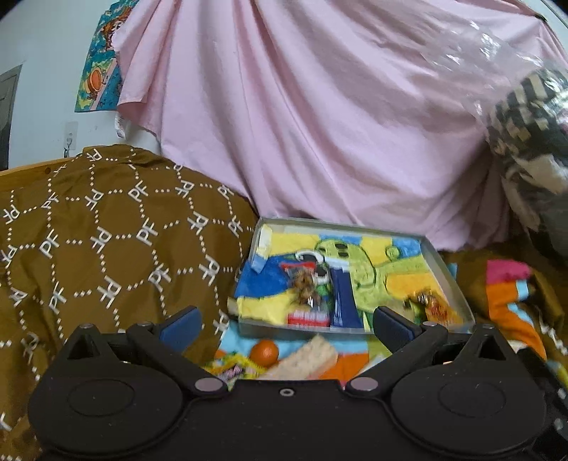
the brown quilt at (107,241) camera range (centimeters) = 29.3
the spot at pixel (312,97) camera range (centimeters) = 46.5
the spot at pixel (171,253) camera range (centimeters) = 32.8
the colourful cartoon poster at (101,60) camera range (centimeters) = 47.1
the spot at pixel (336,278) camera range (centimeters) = 41.3
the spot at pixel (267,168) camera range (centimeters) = 49.8
